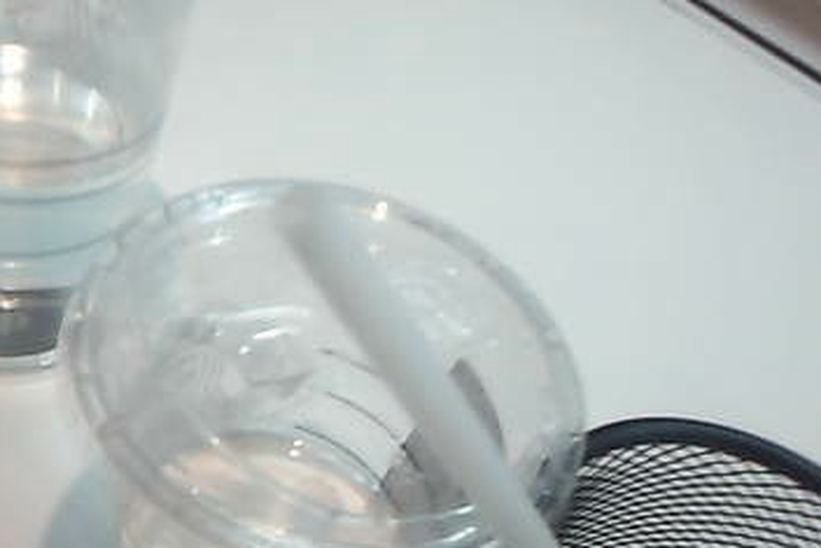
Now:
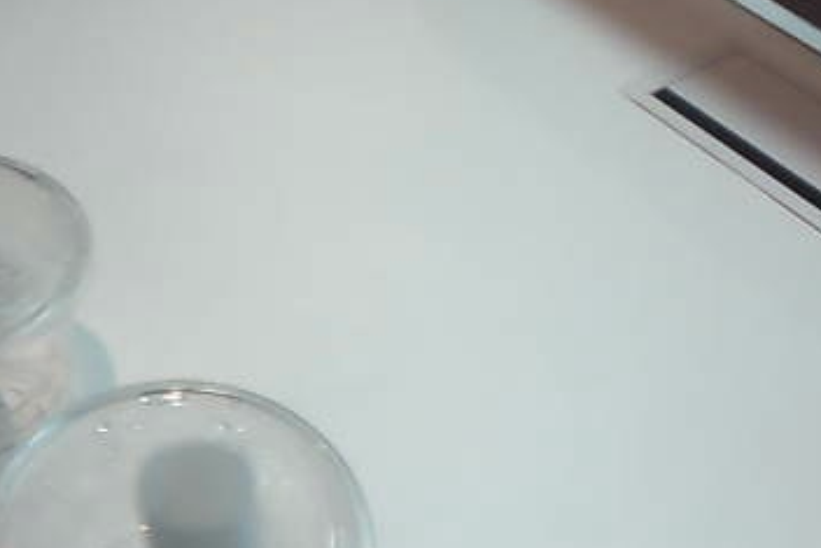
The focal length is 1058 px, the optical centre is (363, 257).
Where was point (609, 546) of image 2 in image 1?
[471, 190]
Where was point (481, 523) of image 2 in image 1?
[343, 159]
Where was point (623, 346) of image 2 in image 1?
[486, 55]
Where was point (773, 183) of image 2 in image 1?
out of view
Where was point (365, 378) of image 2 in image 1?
[226, 43]
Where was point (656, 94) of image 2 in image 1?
out of view
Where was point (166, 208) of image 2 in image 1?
out of view
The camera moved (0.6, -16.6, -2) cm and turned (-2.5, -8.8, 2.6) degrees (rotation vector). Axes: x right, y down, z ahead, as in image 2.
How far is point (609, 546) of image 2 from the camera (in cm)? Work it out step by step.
In image 1: (471, 190)
Lens distortion: small
Without the rotation = (471, 190) rotated by (2.5, 8.8, -2.6) degrees = (636, 132)
Shift in y = 132 − 546 = -414 px
Pixels from centre = 132 − 257 = -125 px
Depth = (focal length × move down − pixels from centre × move ahead) / shift = (1058 × (-16.6) − (-125) × (-2)) / (-414) = (-17562.8 − 250) / (-414) = -17812.8 / (-414) = 43.0 cm
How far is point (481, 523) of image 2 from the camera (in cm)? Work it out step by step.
In image 1: (343, 159)
Lens distortion: small
Without the rotation = (343, 159) rotated by (2.5, 8.8, -2.6) degrees = (501, 108)
Shift in y = 108 − 523 = -415 px
Pixels from centre = 108 − 257 = -149 px
Depth = (focal length × move down − pixels from centre × move ahead) / shift = (1058 × (-16.6) − (-149) × (-2)) / (-415) = (-17562.8 − 298) / (-415) = -17860.8 / (-415) = 43.0 cm
